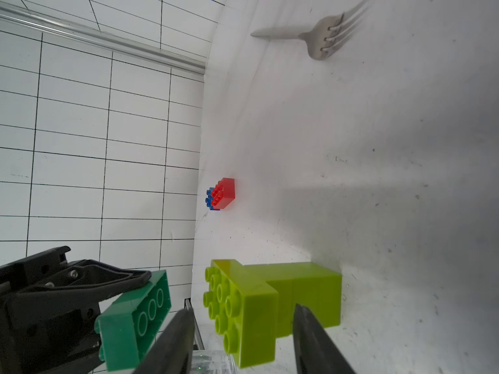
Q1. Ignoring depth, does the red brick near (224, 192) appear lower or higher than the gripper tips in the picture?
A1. Higher.

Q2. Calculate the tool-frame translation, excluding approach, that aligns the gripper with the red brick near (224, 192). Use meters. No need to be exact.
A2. 0.03m to the left; 0.06m down.

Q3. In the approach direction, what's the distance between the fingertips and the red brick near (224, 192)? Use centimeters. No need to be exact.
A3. 25cm.

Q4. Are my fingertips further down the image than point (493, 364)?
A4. No.

